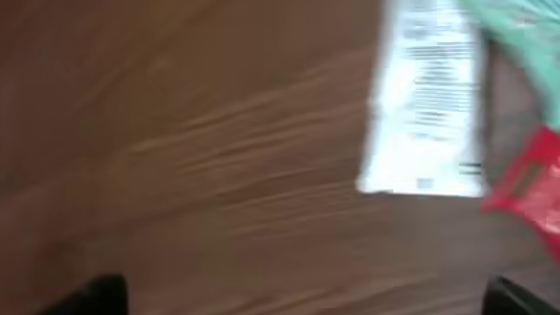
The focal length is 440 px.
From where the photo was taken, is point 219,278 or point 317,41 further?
point 219,278

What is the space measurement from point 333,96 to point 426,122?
8.6 cm

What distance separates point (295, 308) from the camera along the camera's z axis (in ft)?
1.17

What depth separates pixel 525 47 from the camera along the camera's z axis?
21.1 centimetres

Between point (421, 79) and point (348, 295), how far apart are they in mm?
168

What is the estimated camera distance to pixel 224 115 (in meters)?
0.39

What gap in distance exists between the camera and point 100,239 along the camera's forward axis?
486 mm

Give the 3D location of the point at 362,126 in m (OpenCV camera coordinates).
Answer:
(0.060, -0.023, 0.319)

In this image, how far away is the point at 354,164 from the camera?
32.4 centimetres

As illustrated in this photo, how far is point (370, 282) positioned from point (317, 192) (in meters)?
0.08

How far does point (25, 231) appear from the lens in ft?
1.86

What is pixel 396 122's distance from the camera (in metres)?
0.28

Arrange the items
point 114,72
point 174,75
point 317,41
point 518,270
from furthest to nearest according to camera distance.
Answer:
1. point 114,72
2. point 174,75
3. point 317,41
4. point 518,270

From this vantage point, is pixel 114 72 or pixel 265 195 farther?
pixel 114 72

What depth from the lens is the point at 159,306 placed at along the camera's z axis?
44.1 cm

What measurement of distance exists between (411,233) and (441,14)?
146 mm

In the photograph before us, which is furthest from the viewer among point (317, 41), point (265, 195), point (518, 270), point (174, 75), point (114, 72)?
point (114, 72)

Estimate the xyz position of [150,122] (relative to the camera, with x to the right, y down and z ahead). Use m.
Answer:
(-0.125, -0.035, 0.439)

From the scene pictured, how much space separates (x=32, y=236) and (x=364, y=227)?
436 mm

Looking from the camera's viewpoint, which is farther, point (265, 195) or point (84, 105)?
point (84, 105)

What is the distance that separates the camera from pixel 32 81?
0.55 metres

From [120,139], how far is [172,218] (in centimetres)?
10.5

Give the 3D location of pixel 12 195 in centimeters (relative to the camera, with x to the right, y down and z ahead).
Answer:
(-33.8, 4.8, 58.0)
